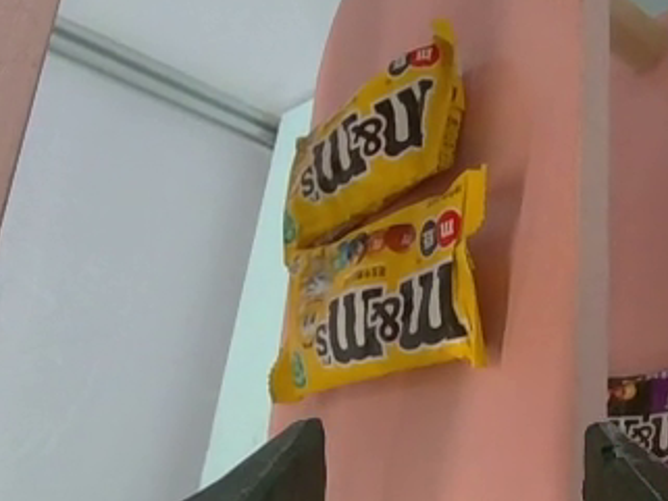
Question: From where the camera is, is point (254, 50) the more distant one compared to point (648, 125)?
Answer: Yes.

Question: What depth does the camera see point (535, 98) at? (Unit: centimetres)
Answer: 27.9

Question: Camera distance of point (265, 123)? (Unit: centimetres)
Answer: 100.8

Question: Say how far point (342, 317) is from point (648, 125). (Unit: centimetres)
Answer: 25.2

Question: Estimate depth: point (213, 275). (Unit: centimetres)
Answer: 96.9

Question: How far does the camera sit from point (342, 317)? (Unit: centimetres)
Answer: 30.0

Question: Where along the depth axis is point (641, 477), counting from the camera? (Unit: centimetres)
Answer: 10.5

